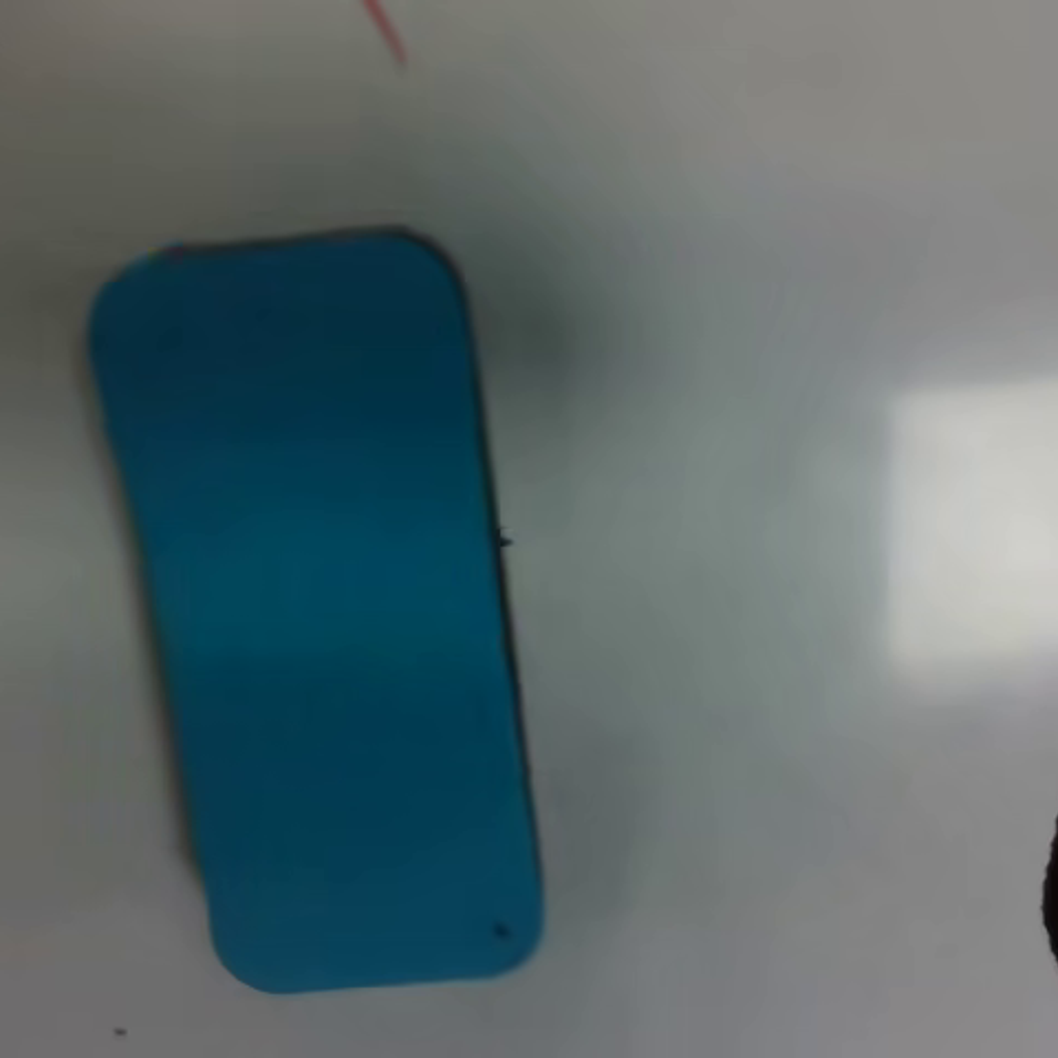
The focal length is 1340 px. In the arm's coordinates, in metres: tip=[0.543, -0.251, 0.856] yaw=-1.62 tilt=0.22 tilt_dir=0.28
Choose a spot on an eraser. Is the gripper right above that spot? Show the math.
Eraser: pixel (322, 607)
Spot straight below the gripper: (506, 637)
Error right in the image ≈ -0.027 m
Error up in the image ≈ 0.004 m
Image right, in the arm's axes = (cos(yaw), sin(yaw)) = (cos(-1.62), sin(-1.62)) = (-0.049, -0.999)
Image up, in the arm's axes = (-sin(yaw), cos(yaw)) = (0.999, -0.049)
Move = error right × image right + error up × image up = -0.027 × (-0.049, -0.999) + 0.004 × (0.999, -0.049) = (0.005, 0.027) m
New position = tip + move = (0.543, -0.251) + (0.005, 0.027) = (0.548, -0.224) m
Distance to move = √(0.005² + 0.027²) = 0.027 m
Lined up (within 0.02 m)? 0.027 ≥ 0.02, so no
